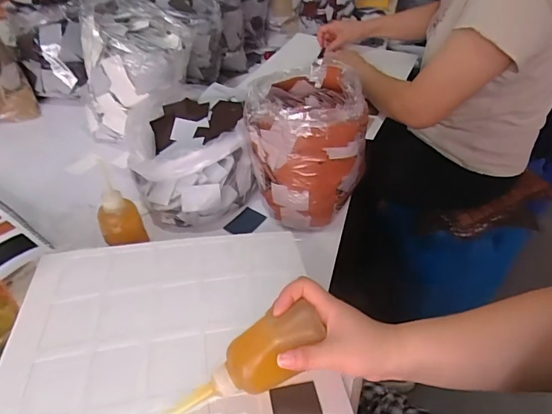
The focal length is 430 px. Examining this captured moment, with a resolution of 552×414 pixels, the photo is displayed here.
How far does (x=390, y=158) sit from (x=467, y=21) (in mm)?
363

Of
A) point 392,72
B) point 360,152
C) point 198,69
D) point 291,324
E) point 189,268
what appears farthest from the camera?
point 392,72

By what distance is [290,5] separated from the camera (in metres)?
1.345

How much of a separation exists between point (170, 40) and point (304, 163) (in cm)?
46.8

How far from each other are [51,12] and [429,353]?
3.460 ft

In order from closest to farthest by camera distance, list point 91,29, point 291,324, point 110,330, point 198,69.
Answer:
point 291,324 → point 110,330 → point 91,29 → point 198,69

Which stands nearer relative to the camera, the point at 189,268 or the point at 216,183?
the point at 189,268

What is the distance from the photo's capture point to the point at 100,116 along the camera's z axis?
90.3 centimetres

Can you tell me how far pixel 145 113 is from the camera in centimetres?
79.9

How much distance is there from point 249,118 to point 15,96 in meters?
0.661

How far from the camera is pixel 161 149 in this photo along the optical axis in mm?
810

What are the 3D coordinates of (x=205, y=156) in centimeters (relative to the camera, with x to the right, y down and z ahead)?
(-11.7, -8.7, 72.9)

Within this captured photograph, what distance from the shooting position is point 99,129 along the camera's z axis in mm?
929

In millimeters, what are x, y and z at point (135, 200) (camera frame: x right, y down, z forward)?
(-270, -14, 860)

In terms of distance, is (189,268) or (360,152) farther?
(360,152)

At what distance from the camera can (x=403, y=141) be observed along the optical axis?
939 millimetres

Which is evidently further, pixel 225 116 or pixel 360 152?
pixel 225 116

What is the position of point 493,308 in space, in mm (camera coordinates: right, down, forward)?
(217, 100, 420)

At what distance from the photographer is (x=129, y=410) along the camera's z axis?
1.449ft

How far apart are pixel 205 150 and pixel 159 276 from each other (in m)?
0.237

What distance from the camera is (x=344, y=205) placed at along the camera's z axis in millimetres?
755

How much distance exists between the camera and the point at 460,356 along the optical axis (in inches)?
15.73

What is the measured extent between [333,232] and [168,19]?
555 millimetres
